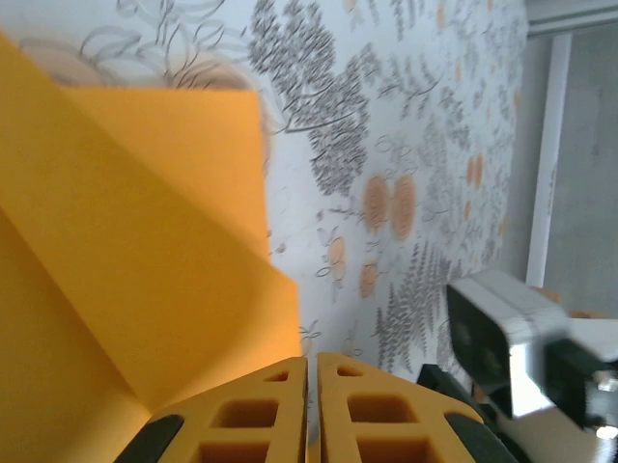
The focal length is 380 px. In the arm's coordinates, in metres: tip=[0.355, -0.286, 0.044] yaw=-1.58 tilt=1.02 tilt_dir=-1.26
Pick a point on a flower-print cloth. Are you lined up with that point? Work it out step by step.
Flower-print cloth: at (391, 96)
Spot straight below the gripper: (242, 349)
Error right in the image ≈ 0.123 m
Error up in the image ≈ 0.084 m
Image right, in the arm's axes = (cos(yaw), sin(yaw)) = (cos(-1.58), sin(-1.58)) = (-0.009, -1.000)
Image up, in the arm's axes = (-sin(yaw), cos(yaw)) = (1.000, -0.009)
Move = error right × image right + error up × image up = 0.123 × (-0.009, -1.000) + 0.084 × (1.000, -0.009) = (0.083, -0.124) m
Goal = tip + move = (0.355, -0.286) + (0.083, -0.124) = (0.438, -0.410) m
Length of the move = √(0.083² + (-0.124)²) = 0.149 m
Lined up (within 0.02 m)? 0.149 ≥ 0.02, so no
